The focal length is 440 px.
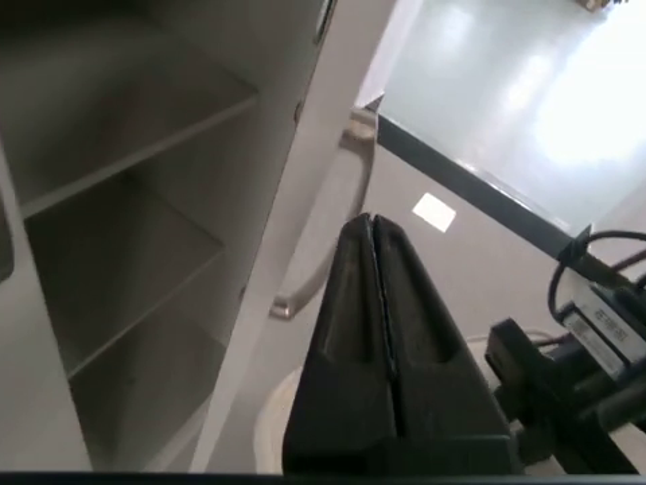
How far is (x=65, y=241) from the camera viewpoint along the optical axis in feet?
1.813

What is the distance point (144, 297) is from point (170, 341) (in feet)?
0.796

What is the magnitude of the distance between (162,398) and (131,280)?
0.880 ft

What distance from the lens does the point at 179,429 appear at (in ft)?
2.284

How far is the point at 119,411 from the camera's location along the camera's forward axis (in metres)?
0.698

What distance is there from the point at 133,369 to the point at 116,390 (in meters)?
0.040

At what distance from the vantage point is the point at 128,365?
74.6 cm

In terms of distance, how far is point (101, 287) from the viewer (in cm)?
53.2

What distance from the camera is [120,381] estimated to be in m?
0.726

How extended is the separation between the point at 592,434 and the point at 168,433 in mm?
626

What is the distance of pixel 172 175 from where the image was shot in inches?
23.27

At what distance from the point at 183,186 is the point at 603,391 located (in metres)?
0.515

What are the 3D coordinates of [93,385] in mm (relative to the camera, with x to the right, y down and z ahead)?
(-367, 230, 709)

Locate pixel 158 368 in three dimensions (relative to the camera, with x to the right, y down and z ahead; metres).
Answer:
(-0.279, 0.214, 0.749)

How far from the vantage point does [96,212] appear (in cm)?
58.8

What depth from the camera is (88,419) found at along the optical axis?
68.1 cm

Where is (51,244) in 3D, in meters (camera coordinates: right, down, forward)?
(-0.333, 0.003, 0.548)
